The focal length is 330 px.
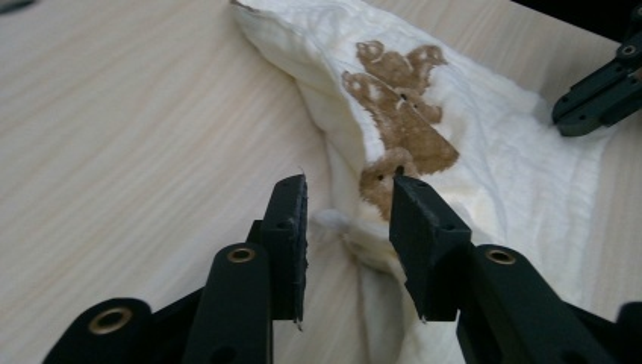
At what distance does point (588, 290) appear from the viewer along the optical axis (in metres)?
0.156

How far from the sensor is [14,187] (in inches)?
6.40

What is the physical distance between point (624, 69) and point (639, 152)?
0.194 feet

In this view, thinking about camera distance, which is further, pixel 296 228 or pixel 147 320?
pixel 296 228

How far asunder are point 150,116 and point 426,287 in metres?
0.180

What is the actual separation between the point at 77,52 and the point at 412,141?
0.724 feet

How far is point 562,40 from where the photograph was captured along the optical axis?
0.254 m

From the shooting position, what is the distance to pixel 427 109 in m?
0.205

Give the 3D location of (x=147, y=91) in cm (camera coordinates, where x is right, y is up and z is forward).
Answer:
(-10.6, 5.5, 20.0)

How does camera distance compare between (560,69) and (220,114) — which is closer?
(220,114)

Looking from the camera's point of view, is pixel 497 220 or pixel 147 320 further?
pixel 497 220

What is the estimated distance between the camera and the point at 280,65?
8.46 inches

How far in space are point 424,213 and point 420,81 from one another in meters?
0.161

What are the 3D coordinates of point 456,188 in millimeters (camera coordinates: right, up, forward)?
(69, -3, 167)

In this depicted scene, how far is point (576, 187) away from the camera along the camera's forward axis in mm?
186

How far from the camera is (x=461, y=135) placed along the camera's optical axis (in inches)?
7.69

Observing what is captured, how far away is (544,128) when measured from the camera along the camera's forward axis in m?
0.207

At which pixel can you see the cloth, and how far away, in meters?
(517, 173), 0.189 meters
